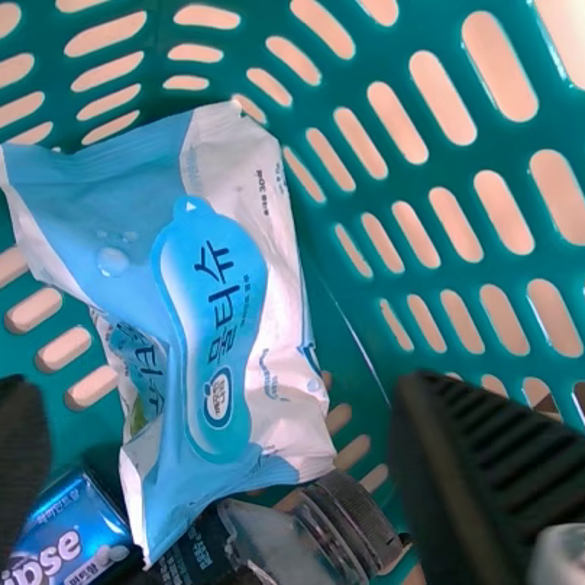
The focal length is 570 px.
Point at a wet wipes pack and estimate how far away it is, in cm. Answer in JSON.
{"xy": [194, 312], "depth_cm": 17.2}
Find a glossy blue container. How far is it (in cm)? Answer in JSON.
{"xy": [48, 572], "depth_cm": 18.9}
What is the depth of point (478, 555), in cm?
7.4
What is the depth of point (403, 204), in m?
0.179
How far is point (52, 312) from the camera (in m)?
0.211
